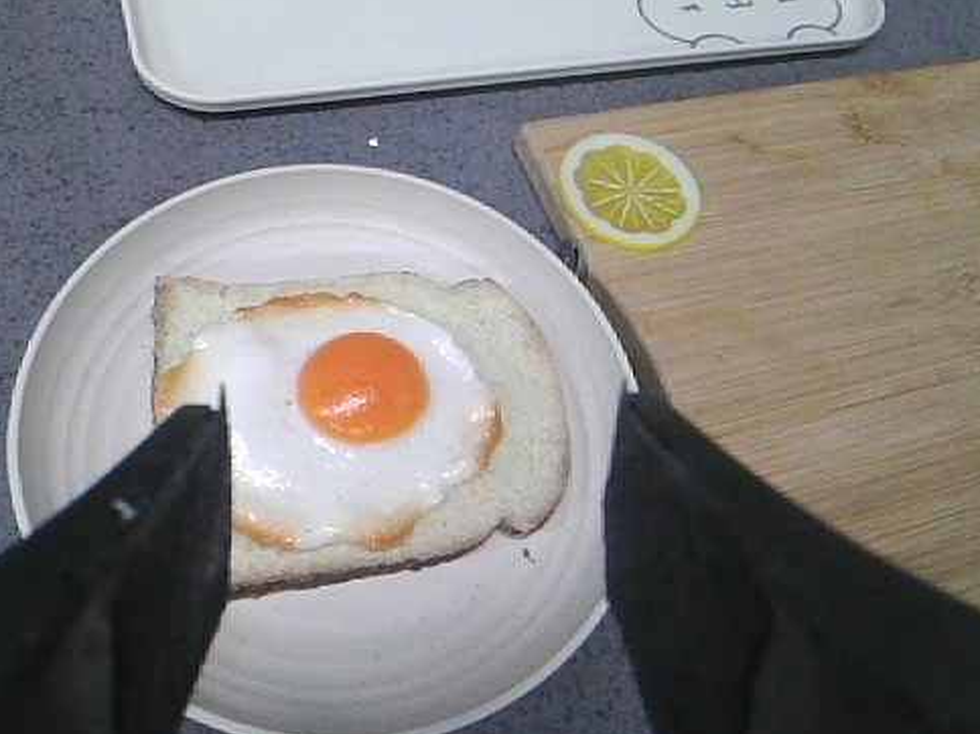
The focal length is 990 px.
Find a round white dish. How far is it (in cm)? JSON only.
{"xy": [376, 662], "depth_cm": 28.9}
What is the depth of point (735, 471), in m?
0.095
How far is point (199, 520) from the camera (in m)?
0.101
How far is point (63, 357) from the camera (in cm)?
31.9
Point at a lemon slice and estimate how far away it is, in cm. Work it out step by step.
Location: (627, 189)
Edge pixels: (561, 191), (698, 191)
Apparent size = 698 - 561 = 137 px
Real size: about 5.8 cm
Distance from the camera = focal length * real size / apparent size = 990 * 5.8 / 137 = 41.9 cm
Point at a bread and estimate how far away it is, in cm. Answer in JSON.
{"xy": [510, 497], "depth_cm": 31.3}
